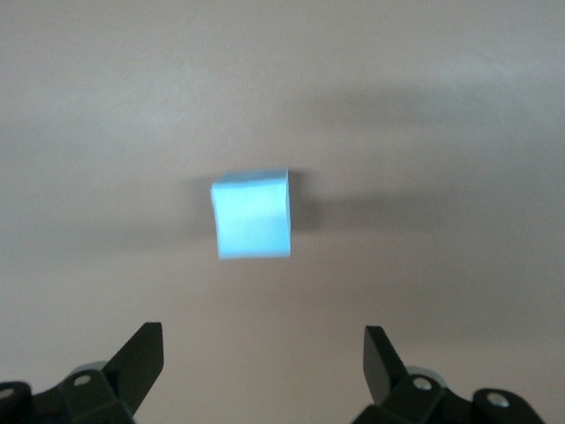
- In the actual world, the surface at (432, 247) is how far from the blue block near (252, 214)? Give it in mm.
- about 186 millimeters
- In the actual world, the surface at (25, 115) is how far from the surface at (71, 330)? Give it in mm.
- about 224 millimeters
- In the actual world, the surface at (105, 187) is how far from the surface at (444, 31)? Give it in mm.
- about 331 millimeters
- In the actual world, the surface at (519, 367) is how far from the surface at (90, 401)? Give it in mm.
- about 436 millimeters
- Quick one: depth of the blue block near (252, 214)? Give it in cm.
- about 26.9 centimeters
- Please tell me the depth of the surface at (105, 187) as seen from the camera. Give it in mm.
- about 323 millimeters
